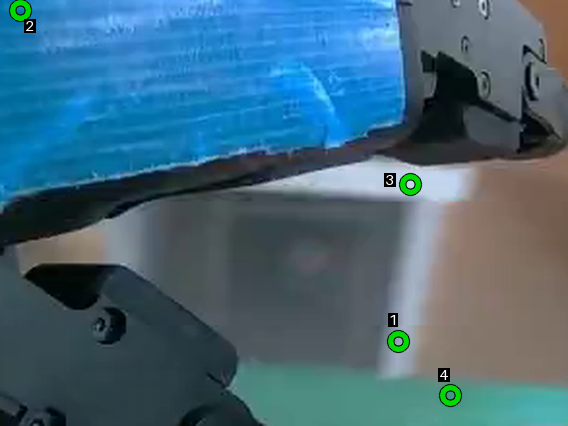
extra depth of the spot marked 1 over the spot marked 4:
99 centimetres.
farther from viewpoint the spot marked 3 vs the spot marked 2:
The spot marked 3.
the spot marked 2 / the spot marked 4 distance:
52 centimetres.
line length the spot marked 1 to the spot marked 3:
35 centimetres.
